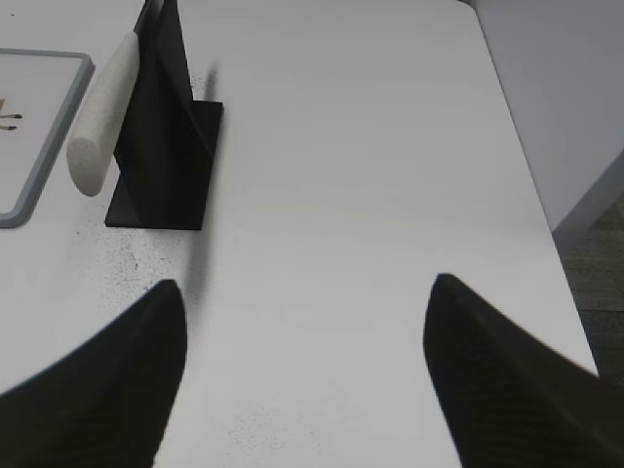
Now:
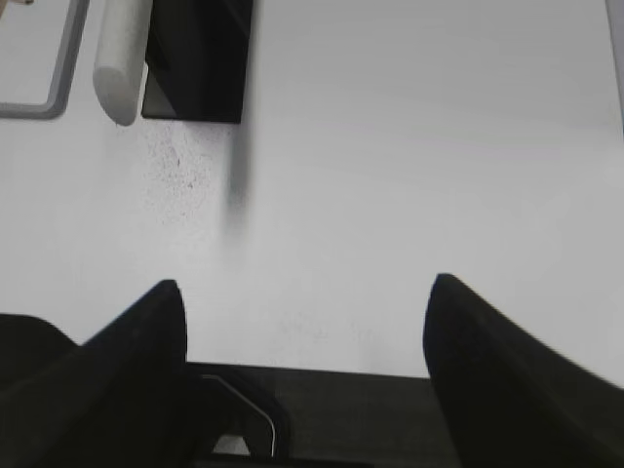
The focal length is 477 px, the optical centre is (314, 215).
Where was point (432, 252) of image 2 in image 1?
[391, 348]
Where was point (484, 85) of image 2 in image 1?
[423, 200]
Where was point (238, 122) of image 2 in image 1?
[199, 229]
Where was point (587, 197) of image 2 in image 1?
[531, 294]
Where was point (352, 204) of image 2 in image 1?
[309, 302]
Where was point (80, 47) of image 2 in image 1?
[54, 168]
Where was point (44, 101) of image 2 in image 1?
[9, 210]
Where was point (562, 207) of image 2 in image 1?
[509, 303]
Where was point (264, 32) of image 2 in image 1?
[228, 158]
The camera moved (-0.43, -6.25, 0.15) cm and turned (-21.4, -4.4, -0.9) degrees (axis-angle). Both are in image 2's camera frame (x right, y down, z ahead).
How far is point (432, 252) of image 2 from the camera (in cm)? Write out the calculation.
In image 1: (391, 348)
Lens distortion: small
With the camera's turn undone = (391, 348) rotated by (21.4, 4.4, 0.9) degrees = (426, 168)
Shift in y = 168 − 252 = -84 px
Pixels from centre = 168 − 215 = -47 px
Depth = (focal length × move down − pixels from centre × move ahead) / shift = (477 × (-6.25) − (-47) × 0.15) / (-84) = (-2981.25 − (-7.05)) / (-84) = -2974.2 / (-84) = 35.4 cm
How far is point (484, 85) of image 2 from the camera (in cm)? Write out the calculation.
In image 1: (423, 200)
Lens distortion: small
With the camera's turn undone = (423, 200) rotated by (21.4, 4.4, 0.9) degrees = (476, 10)
Shift in y = 10 − 85 = -75 px
Pixels from centre = 10 − 215 = -205 px
Depth = (focal length × move down − pixels from centre × move ahead) / shift = (477 × (-6.25) − (-205) × 0.15) / (-75) = (-2981.25 − (-30.75)) / (-75) = -2950.5 / (-75) = 39.3 cm
